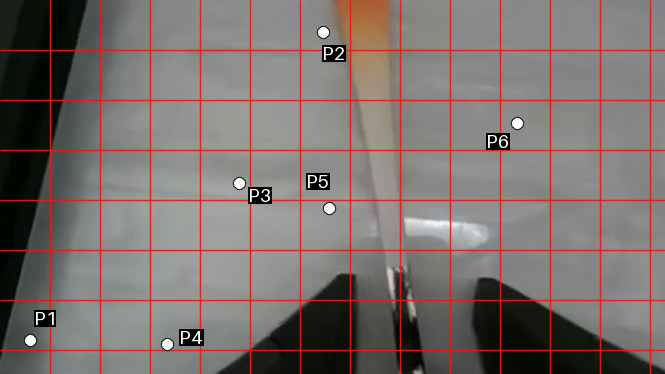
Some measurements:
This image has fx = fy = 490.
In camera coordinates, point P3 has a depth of 118 mm.
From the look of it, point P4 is 114 mm from the camera.
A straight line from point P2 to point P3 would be 42 mm long.
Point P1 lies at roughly 118 mm from the camera.
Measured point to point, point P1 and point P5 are 77 mm apart.
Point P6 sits 112 mm from the camera.
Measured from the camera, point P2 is 122 mm away.
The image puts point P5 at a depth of 114 mm.
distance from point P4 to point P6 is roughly 96 mm
